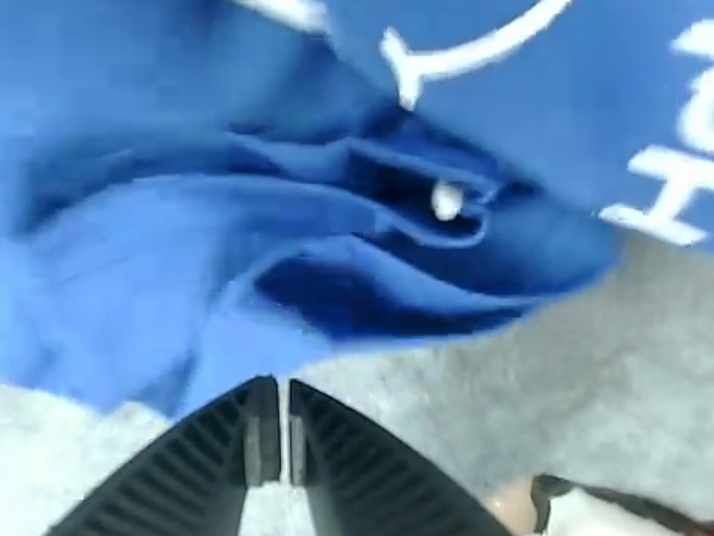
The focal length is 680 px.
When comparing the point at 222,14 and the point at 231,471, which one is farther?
the point at 222,14

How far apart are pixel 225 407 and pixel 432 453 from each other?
0.11 meters

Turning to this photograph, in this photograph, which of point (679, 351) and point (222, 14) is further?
point (679, 351)

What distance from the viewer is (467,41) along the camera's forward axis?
0.414 ft

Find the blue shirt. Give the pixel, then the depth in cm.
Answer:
(298, 220), 15.9 cm

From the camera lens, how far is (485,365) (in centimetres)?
20.0

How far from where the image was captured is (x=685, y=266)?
7.53 inches

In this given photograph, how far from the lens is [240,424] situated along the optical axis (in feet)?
0.37

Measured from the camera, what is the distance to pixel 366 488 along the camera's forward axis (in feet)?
0.34

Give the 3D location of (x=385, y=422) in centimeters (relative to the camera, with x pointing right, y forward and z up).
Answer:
(0.8, 20.6, -4.7)

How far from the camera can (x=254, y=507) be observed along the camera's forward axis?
0.21 metres

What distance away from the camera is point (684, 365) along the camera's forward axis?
207mm

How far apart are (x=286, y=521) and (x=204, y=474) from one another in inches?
5.02

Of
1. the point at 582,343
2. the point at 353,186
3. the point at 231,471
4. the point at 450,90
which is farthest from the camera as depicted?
the point at 582,343

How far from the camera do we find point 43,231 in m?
0.15

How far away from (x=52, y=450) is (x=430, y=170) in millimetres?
139

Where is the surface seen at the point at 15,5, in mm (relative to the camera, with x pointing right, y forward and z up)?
(-62, 124, 48)

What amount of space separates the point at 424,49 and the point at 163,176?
6.3 cm
